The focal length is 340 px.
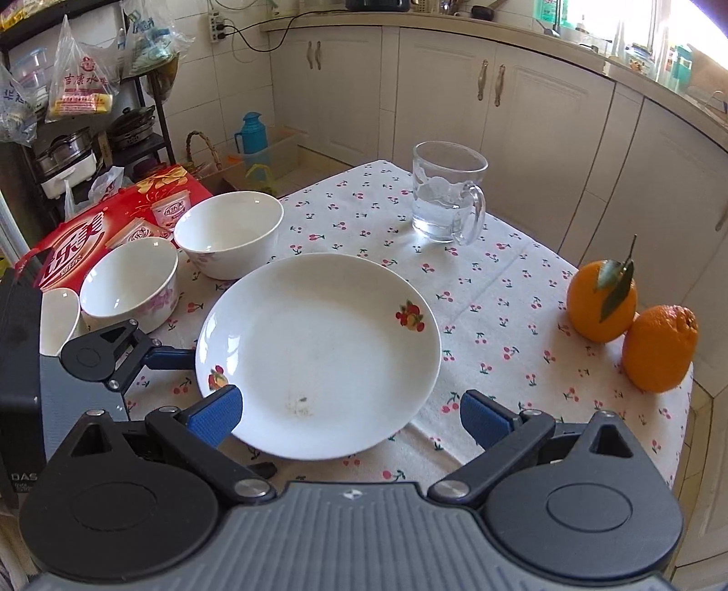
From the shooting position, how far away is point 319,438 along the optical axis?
0.21m

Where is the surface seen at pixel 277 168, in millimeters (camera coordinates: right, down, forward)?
(-378, -720, 1566)

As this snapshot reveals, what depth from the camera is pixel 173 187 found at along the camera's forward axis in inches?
20.42

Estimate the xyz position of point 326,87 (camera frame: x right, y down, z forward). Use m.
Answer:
(-0.122, -1.006, 1.277)

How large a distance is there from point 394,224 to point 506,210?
32.83 inches

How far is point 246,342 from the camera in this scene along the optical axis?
27.2 centimetres

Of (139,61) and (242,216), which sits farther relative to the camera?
(139,61)

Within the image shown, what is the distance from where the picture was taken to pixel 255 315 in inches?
11.19

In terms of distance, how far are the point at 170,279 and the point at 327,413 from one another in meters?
0.17

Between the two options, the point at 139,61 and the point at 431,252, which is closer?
the point at 431,252

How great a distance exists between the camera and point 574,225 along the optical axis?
2.841 feet

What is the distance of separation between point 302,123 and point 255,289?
1586 millimetres

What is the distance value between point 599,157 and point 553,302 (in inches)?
29.00

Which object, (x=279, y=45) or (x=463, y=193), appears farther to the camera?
(x=279, y=45)

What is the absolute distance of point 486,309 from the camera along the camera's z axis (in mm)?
306

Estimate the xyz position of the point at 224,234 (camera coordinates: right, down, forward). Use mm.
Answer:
(-141, -86, 348)

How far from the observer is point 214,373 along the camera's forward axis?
231mm

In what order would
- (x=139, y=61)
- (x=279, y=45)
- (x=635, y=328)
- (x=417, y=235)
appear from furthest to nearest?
(x=279, y=45) → (x=139, y=61) → (x=417, y=235) → (x=635, y=328)

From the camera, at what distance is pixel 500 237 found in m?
0.38

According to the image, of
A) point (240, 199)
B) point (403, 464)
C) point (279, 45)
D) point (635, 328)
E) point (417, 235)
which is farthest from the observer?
point (279, 45)

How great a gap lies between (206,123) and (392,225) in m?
1.53

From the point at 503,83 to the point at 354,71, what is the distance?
0.64m

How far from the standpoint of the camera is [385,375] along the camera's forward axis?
0.26 meters
